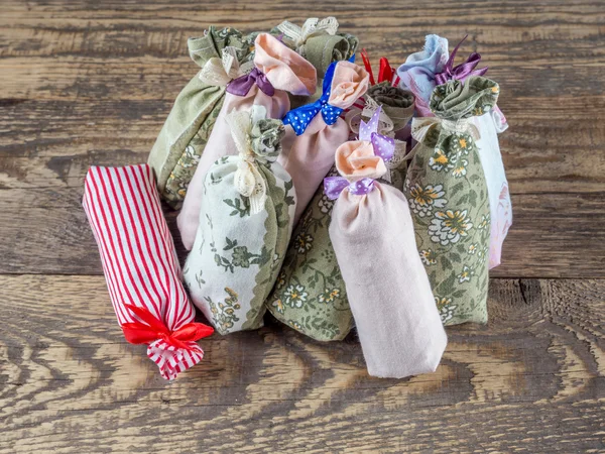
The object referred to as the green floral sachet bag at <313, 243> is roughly 15.6 centimetres long.
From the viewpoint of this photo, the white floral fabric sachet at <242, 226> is 67.9 centimetres away.
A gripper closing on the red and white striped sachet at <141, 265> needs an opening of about 4.7 centimetres.
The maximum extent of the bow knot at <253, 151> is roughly 6.0 centimetres.
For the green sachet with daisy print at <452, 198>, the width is 4.7 centimetres.
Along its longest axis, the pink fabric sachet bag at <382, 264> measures 13.7 centimetres.
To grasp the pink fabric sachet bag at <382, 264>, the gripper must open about 4.5 centimetres.
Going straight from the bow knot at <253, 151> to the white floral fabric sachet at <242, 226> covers 4.4 centimetres.
